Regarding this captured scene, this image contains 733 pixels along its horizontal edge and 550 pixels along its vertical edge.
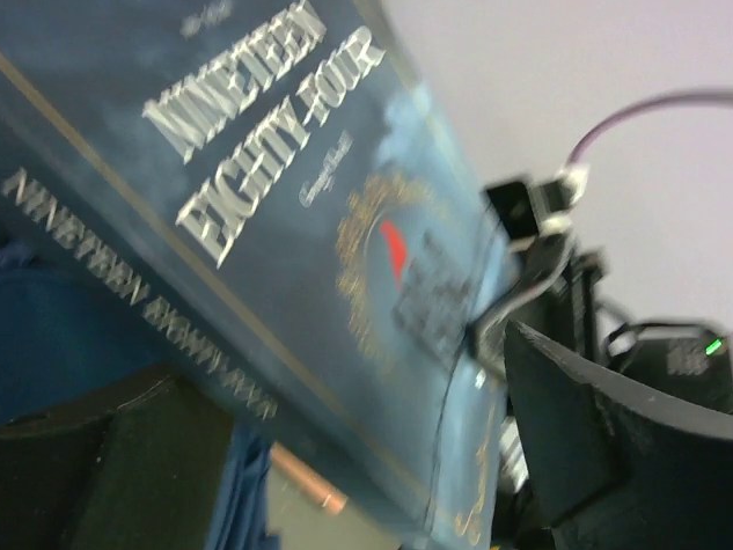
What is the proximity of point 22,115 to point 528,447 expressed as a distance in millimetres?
135

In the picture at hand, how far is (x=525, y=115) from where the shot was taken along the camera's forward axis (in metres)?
0.620

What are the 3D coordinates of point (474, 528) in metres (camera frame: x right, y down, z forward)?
(0.036, 0.085, 0.149)

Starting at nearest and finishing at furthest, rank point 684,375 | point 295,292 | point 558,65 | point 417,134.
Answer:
point 295,292 < point 417,134 < point 684,375 < point 558,65

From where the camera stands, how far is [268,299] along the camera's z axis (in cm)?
10.3

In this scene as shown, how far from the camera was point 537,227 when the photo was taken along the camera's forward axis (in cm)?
28.8

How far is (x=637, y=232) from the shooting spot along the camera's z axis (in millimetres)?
571

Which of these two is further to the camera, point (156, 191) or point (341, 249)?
point (341, 249)

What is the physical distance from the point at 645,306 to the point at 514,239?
39.9 cm

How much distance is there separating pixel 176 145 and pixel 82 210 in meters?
0.024

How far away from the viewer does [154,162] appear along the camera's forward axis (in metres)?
0.089

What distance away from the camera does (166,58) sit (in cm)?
9.6

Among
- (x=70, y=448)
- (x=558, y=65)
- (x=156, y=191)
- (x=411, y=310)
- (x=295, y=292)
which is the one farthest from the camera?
(x=558, y=65)

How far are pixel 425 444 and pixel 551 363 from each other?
5.1 cm

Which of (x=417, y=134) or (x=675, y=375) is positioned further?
(x=675, y=375)

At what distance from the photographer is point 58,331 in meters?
0.213

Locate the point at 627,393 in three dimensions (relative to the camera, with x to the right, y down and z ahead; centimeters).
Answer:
(5.1, 2.3, 8.7)

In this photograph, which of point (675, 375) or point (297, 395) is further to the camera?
point (675, 375)

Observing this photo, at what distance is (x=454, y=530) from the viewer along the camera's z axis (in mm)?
142

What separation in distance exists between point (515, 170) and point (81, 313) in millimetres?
580

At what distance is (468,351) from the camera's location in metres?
0.171

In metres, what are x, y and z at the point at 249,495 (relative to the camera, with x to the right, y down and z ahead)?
(-0.074, 0.140, 0.286)

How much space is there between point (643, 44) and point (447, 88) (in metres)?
0.258
